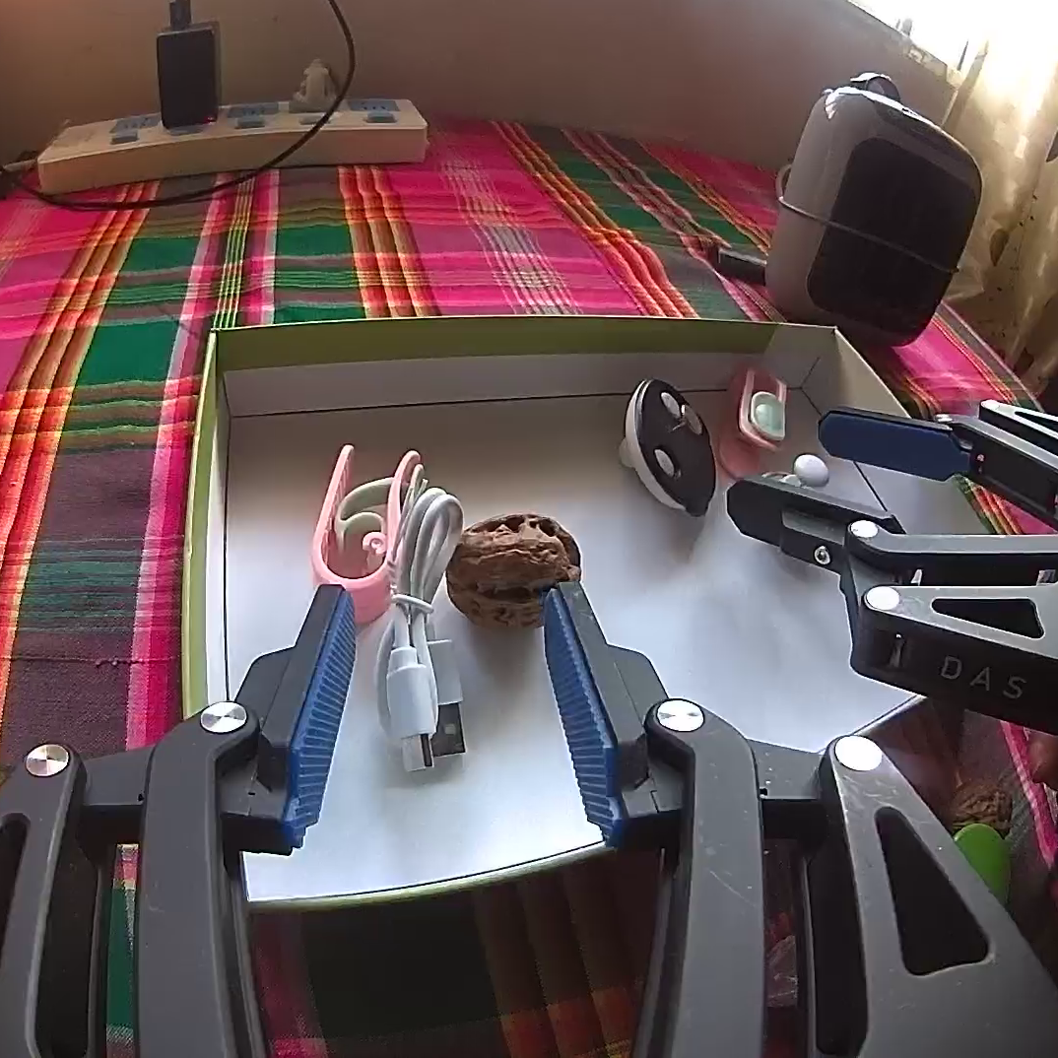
Could you check which is nearer to the camera, the white power strip at pixel 368,130 or the pink clip at pixel 358,526? the pink clip
Determine the physical width of the wrinkled walnut at pixel 505,562. Report lengths in metres. 0.032 m
What's the as-the-crow-flies distance from the pink clip at pixel 358,526 to the wrinkled walnut at pixel 505,562, in metres? 0.039 m
Range to the wrinkled walnut at pixel 505,562, in metres? 0.135 m
